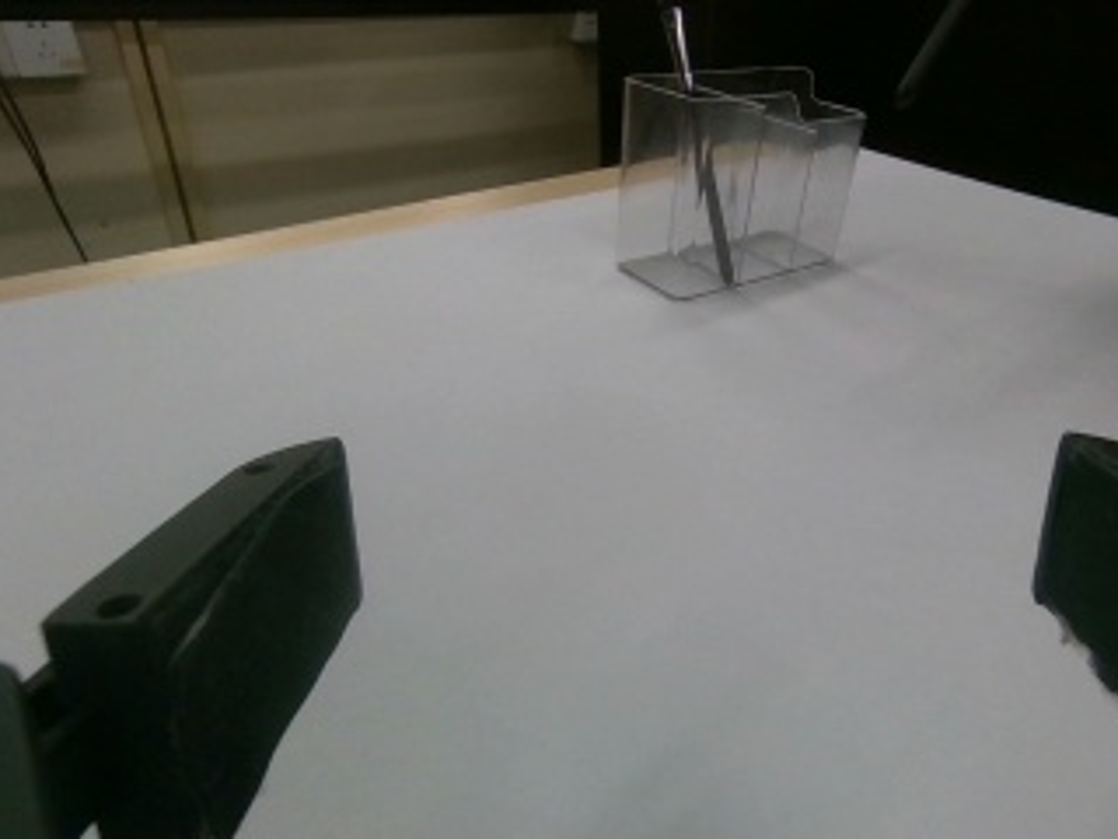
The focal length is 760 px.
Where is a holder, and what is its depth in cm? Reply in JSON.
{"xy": [742, 148], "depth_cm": 36.6}
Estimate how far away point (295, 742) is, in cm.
17.7
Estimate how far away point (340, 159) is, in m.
1.46
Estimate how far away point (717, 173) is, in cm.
36.6
